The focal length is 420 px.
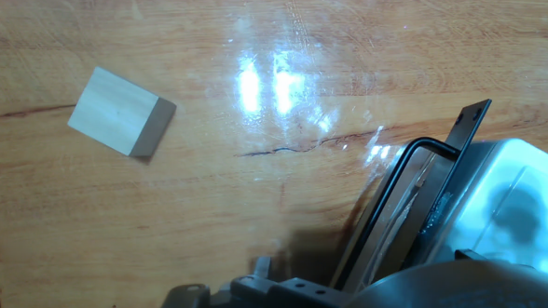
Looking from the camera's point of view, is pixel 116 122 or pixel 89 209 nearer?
pixel 116 122

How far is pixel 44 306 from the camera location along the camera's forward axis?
1.432ft

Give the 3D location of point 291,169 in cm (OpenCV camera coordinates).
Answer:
(1.8, 1.6, 42.6)

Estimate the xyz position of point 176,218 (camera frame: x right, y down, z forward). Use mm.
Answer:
(-99, 65, 431)

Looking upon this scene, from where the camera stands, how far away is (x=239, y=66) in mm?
426

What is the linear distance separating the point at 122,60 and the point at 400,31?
0.279 m

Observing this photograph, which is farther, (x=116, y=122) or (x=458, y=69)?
(x=458, y=69)

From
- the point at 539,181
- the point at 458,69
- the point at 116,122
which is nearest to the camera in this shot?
the point at 539,181

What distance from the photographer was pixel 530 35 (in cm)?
41.4

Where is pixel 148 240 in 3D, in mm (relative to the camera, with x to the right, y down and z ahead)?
(-127, 88, 432)

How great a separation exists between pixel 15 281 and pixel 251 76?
1.044 ft

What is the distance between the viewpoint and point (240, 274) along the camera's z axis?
1.413 feet

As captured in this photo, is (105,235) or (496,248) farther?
(105,235)

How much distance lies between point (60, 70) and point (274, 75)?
215 millimetres

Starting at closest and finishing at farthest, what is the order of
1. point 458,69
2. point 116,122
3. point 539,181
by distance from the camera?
point 539,181 → point 116,122 → point 458,69

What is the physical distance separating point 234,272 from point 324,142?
16.1 cm

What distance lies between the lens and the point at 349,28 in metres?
0.421

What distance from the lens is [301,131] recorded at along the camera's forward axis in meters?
0.425

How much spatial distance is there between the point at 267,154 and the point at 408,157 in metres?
0.191

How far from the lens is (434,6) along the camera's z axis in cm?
41.8

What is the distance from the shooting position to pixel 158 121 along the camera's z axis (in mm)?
400

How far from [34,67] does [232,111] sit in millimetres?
203

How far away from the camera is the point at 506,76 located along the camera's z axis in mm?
415
